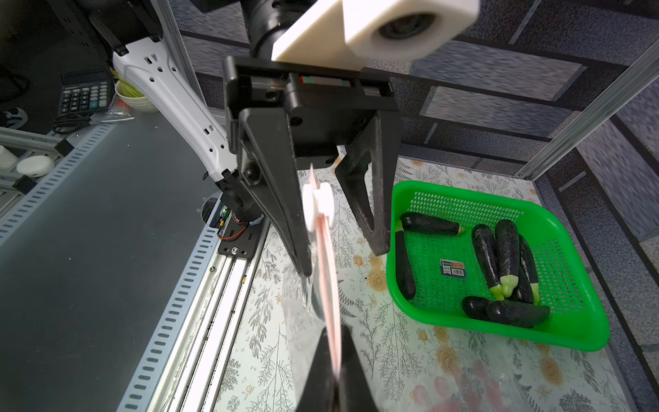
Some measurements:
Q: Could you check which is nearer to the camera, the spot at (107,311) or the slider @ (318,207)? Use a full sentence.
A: Of the spot at (107,311) and the slider @ (318,207), the camera is closer to the slider @ (318,207).
